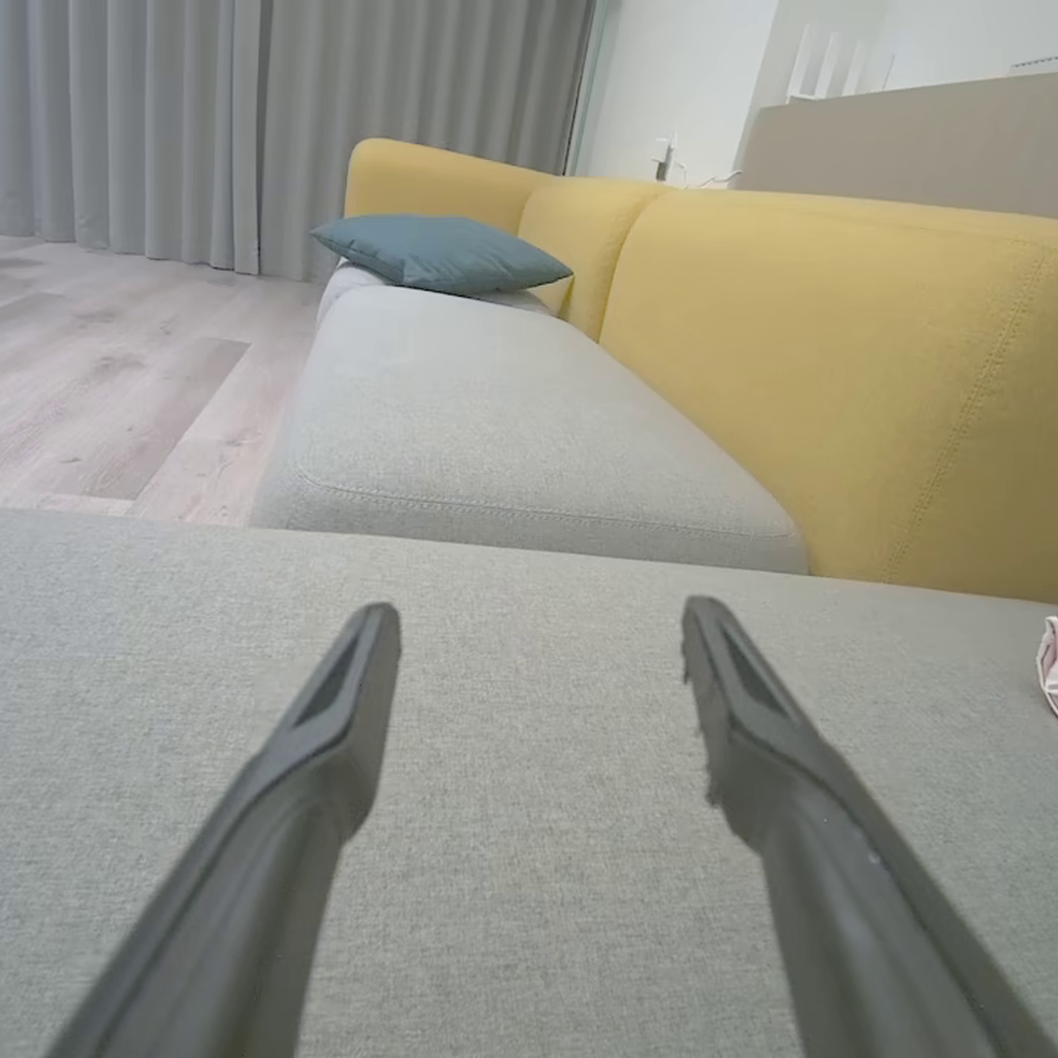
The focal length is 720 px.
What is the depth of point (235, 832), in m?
0.068
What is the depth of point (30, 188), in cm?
311.7
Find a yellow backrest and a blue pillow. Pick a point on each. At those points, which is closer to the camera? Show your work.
Yellow backrest: pixel (938, 362), depth ≈ 67.4 cm
Blue pillow: pixel (448, 254), depth ≈ 164.7 cm
Compare the depths: 67.4 < 164.7
Closer: yellow backrest
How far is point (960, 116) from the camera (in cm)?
108.6
